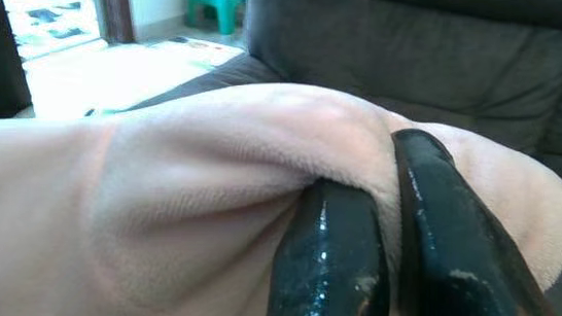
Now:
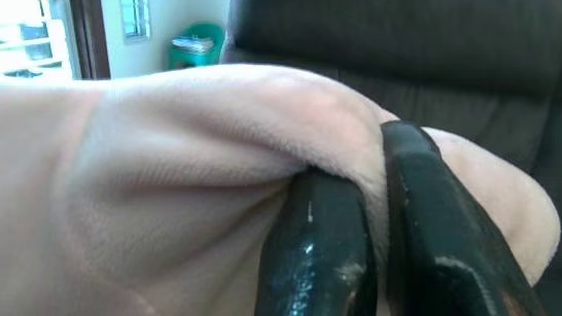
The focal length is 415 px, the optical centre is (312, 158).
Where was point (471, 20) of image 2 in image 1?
out of view
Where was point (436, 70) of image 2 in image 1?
out of view
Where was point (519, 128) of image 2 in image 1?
[549, 58]
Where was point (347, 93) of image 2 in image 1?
on the gripper
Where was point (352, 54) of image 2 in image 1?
out of view
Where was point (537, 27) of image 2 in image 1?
out of view
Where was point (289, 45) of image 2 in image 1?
out of view
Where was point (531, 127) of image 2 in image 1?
out of view
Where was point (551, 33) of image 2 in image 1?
out of view
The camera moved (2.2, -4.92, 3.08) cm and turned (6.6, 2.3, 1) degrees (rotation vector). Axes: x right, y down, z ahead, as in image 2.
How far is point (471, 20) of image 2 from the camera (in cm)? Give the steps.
Same point in image 1: out of view, so can't triangulate
Depth by eye ≈ 76.1 cm
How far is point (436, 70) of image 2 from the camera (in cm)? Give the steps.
Same point in image 1: out of view, so can't triangulate
Depth by eye ≈ 79.9 cm
